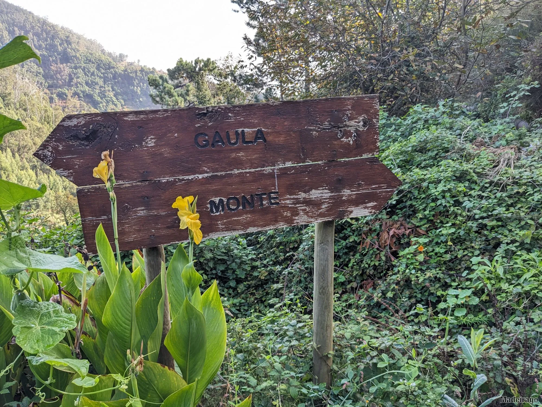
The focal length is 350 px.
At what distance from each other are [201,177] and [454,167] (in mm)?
2352

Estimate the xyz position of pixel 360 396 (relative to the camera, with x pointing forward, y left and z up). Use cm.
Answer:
(154, -40, -85)

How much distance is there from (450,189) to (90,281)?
105 inches

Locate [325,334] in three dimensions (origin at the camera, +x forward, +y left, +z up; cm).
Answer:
(174, -27, -66)

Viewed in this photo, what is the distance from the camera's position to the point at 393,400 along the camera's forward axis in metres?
1.47

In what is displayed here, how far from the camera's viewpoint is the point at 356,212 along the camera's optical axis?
169 centimetres

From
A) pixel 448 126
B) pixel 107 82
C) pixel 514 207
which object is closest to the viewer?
pixel 514 207

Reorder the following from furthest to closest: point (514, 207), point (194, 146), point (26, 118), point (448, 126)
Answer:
point (26, 118)
point (448, 126)
point (514, 207)
point (194, 146)

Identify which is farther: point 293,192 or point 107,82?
point 107,82

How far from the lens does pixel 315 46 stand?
5715mm

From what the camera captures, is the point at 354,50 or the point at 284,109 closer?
the point at 284,109

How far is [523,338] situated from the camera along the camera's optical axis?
1.65 metres

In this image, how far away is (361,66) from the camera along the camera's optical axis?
17.3 ft

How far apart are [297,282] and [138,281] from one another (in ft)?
6.82

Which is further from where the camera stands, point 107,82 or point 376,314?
point 107,82

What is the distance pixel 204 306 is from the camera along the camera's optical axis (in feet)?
3.41

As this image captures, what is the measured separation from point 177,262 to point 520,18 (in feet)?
20.3

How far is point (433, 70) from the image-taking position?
4.92 m

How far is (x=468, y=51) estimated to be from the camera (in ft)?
16.4

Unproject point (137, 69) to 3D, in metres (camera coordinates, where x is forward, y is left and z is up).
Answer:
(43.75, 16.80, 16.80)

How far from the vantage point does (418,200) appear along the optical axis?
290 cm

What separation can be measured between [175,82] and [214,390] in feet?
61.7

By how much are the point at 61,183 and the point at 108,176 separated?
25519 millimetres
